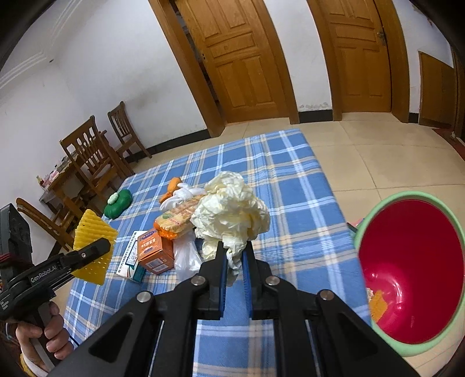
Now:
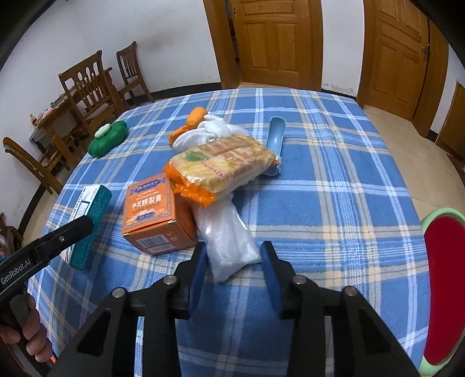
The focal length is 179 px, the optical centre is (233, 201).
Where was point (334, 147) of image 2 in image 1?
[267, 183]
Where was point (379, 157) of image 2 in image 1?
[307, 178]
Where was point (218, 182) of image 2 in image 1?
[177, 227]
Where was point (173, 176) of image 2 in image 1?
[157, 227]
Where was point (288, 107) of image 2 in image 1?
[239, 158]
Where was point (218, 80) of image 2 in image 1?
[205, 127]
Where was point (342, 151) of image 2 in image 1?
[273, 185]
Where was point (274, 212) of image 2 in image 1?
hidden
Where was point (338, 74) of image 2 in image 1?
[309, 93]
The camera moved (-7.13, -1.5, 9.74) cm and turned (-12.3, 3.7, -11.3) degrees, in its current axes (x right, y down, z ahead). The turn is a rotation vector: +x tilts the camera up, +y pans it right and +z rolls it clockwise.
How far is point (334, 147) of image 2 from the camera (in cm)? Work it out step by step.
Match in image 1: (267, 183)
Lens distortion: too large to triangulate
Estimated depth ≈ 17.9 cm
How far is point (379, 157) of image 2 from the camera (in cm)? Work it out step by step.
Match in image 1: (307, 178)
Lens distortion: too large to triangulate
Estimated depth ≈ 16.2 cm
